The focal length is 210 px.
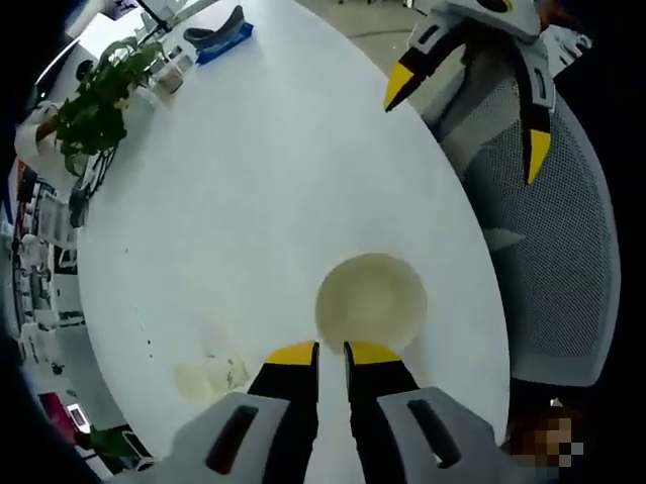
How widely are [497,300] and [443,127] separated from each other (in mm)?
244

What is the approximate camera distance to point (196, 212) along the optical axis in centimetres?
28.3

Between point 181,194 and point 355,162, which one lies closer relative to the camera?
point 355,162

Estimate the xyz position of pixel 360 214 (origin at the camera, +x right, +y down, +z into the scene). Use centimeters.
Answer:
(4.3, -3.1, 24.2)

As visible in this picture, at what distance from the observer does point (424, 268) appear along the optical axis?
0.730 ft

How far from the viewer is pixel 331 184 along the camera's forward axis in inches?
9.91

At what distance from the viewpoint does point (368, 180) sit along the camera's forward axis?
245mm

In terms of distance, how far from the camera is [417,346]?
0.21 m

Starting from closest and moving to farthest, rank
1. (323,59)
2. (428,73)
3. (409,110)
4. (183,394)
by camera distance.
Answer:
(428,73), (183,394), (409,110), (323,59)

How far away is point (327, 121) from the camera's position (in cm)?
26.4

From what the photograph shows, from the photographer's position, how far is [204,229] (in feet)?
0.91

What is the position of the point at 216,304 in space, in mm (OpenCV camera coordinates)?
(-147, 86, 260)

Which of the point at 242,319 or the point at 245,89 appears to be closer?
the point at 242,319

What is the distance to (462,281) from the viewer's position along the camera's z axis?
212 millimetres

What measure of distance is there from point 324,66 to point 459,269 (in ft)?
1.26

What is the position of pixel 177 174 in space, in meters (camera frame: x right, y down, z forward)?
(-0.262, -0.120, 0.304)

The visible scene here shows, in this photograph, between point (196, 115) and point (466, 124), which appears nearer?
point (466, 124)

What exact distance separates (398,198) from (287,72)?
0.30 metres

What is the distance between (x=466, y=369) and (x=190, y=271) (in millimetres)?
412

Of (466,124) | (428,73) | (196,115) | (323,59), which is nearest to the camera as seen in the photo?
(428,73)

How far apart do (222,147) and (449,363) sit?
449mm

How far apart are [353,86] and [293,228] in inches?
9.46

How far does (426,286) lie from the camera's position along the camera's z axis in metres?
0.22
